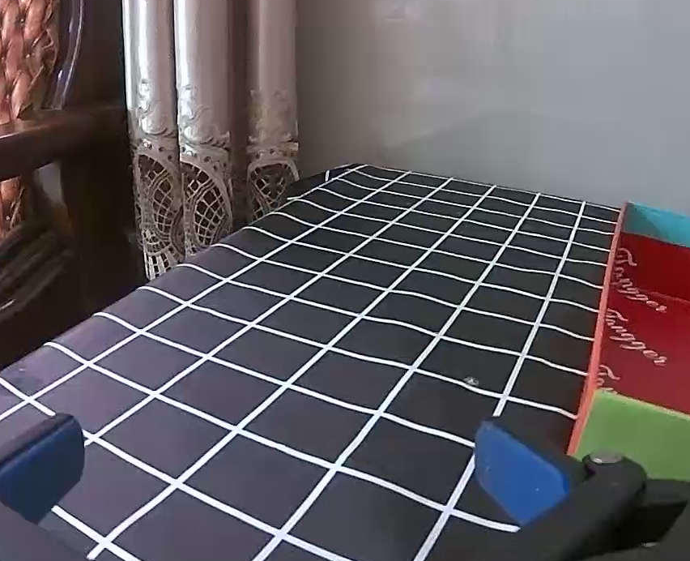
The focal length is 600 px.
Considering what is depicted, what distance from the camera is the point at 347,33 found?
25.29 inches

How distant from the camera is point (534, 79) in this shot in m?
0.573

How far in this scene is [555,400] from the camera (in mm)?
265

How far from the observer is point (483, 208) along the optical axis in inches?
20.58

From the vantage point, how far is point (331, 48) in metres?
0.657

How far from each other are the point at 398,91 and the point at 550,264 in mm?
313

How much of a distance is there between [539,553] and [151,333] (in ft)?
0.902

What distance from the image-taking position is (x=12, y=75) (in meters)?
0.647

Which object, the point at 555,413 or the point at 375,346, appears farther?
the point at 375,346

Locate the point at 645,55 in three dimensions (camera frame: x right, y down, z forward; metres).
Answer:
(0.299, -0.217, 0.512)

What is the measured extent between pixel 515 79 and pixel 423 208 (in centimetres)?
19.0

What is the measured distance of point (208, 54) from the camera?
1.826 feet

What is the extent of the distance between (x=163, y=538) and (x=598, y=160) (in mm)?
541

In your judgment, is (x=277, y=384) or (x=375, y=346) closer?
(x=277, y=384)

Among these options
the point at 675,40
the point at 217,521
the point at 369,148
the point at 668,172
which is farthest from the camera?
the point at 369,148

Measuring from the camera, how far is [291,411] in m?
0.258

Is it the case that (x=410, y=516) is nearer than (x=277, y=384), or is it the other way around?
(x=410, y=516)

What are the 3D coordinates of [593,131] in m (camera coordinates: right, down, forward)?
(0.253, -0.148, 0.563)

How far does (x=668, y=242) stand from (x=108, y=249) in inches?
23.99

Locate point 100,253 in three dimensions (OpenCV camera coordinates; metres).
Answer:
(-0.296, -0.033, 0.696)

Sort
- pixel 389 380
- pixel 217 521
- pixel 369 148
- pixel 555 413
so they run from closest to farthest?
pixel 217 521
pixel 555 413
pixel 389 380
pixel 369 148

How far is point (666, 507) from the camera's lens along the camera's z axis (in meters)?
0.083

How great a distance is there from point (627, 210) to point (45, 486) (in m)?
0.361
